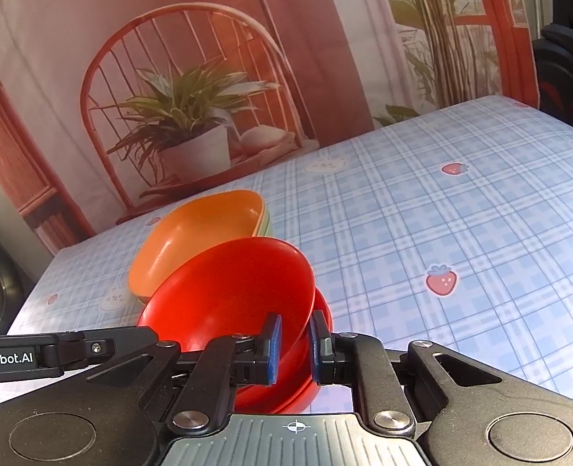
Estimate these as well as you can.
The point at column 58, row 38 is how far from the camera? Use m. Its depth is about 0.476 m.
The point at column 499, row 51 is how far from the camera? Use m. Its depth is about 0.511 m.
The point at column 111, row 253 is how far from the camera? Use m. Its depth is about 0.530 m.
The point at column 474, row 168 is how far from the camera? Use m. Its depth is about 0.342 m.
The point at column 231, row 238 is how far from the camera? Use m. Its depth is about 0.384 m.
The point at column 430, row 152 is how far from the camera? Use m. Its depth is about 0.401 m.
